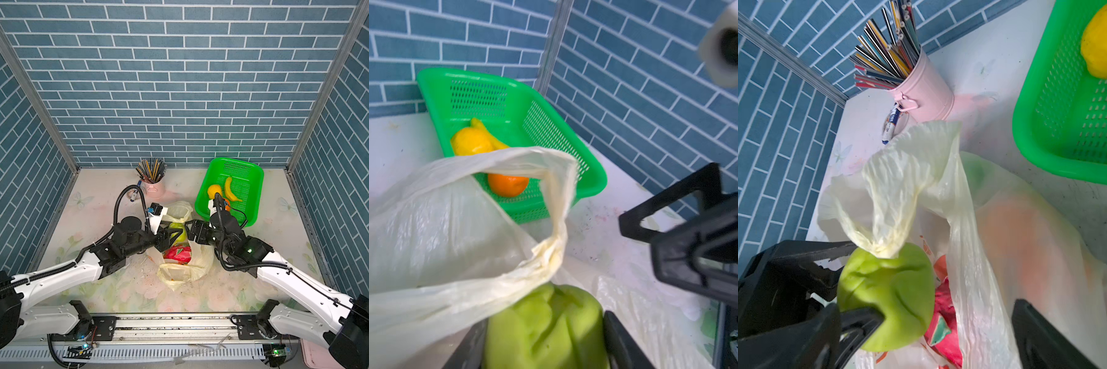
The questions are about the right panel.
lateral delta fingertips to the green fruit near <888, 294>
1.8 cm to the left

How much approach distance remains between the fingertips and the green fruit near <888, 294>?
Approximately 1.9 cm

